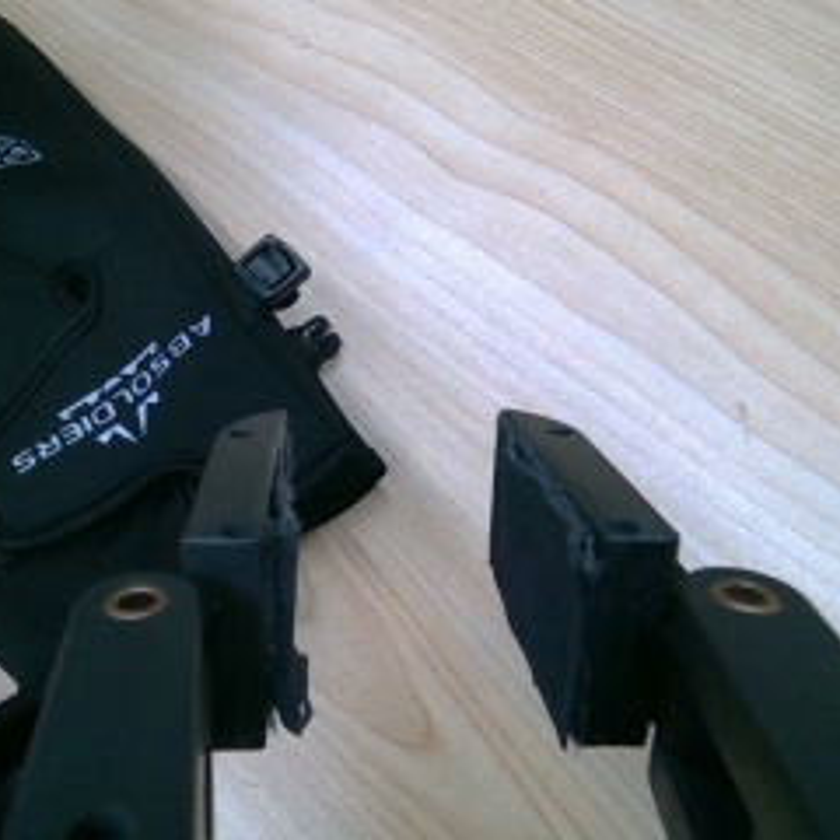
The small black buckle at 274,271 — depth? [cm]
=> 16.7 cm
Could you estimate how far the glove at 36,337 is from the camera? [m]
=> 0.170 m
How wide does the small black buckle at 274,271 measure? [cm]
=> 1.5 cm
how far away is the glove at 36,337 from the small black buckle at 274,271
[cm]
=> 5.6 cm
